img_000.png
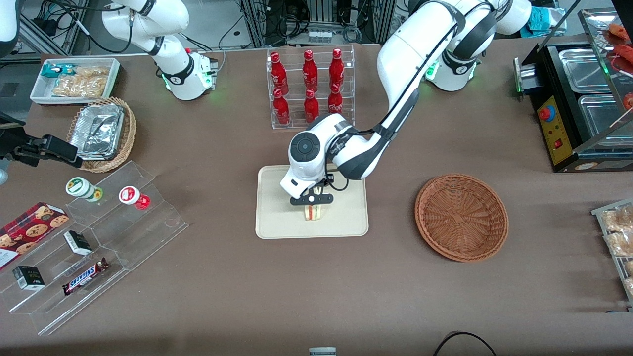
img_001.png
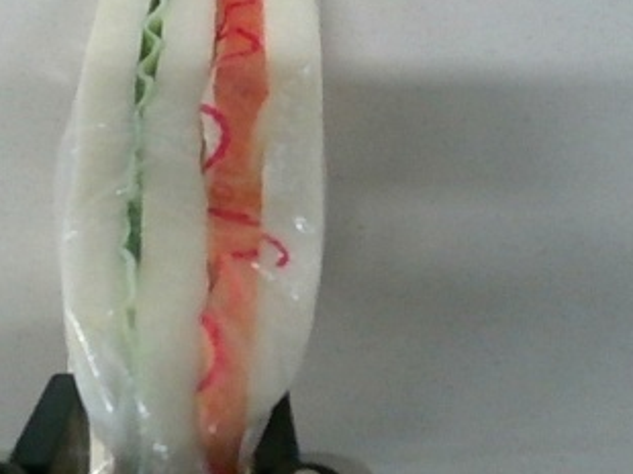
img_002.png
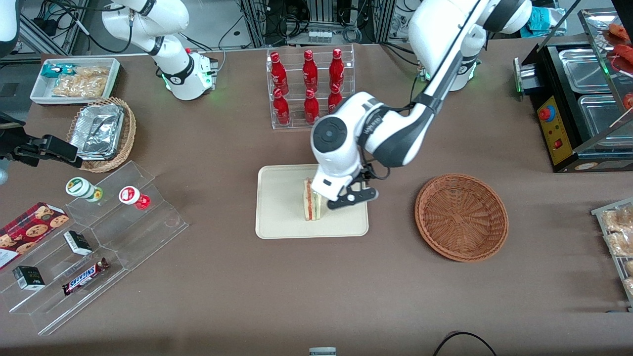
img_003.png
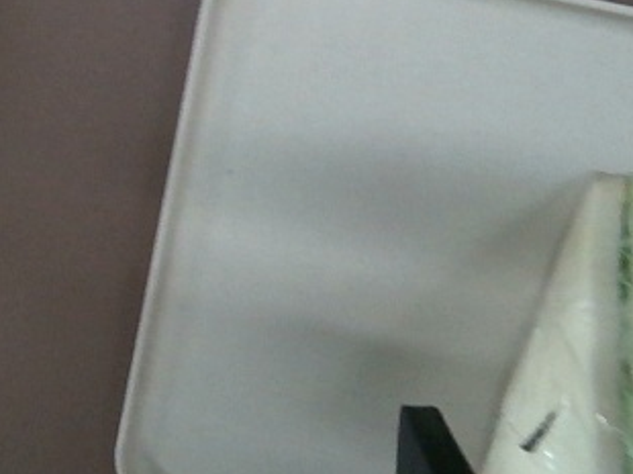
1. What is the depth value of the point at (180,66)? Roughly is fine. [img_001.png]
6 inches
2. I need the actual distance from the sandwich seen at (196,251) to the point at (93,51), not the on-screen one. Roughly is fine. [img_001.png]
2 inches
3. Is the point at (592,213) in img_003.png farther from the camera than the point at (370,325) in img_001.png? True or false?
True
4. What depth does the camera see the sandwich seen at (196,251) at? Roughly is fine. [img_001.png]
5 inches
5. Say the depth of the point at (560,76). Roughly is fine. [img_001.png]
8 inches
